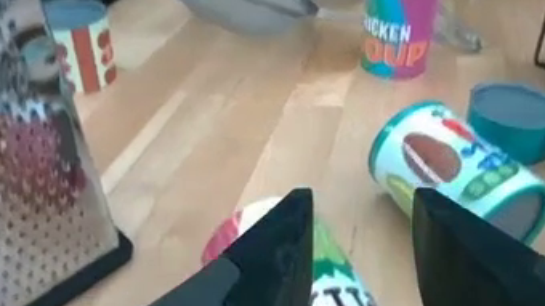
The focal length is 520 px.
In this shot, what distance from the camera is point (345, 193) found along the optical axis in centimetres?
33.5

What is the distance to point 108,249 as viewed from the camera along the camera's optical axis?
28.7 centimetres

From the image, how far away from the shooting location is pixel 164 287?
0.279 m

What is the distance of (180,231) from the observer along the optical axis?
1.018 feet

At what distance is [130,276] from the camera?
0.286 m

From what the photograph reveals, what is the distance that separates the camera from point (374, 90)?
1.445 feet

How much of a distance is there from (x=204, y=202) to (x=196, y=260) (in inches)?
1.82

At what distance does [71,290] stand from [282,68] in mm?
274

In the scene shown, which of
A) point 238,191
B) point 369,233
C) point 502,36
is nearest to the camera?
point 369,233

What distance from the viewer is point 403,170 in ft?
0.938

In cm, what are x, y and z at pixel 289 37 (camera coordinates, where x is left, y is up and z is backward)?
(-1.8, 11.9, -52.7)

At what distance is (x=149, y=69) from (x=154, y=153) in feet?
0.418

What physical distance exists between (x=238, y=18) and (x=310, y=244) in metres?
0.413

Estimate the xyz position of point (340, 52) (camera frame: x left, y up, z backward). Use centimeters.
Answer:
(-6.8, 10.0, -50.2)

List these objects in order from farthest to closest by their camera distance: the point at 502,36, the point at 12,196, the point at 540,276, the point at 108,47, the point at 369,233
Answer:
1. the point at 502,36
2. the point at 108,47
3. the point at 369,233
4. the point at 12,196
5. the point at 540,276

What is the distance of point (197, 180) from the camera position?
0.347 metres

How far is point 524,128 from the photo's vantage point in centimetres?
33.7

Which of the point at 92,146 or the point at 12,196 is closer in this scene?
the point at 12,196

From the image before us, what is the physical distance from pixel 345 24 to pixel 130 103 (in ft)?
0.831

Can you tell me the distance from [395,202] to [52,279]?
197 mm

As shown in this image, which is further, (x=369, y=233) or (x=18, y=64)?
(x=369, y=233)

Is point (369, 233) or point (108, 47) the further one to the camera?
point (108, 47)

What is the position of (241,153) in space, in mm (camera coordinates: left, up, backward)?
(21, 1, -371)
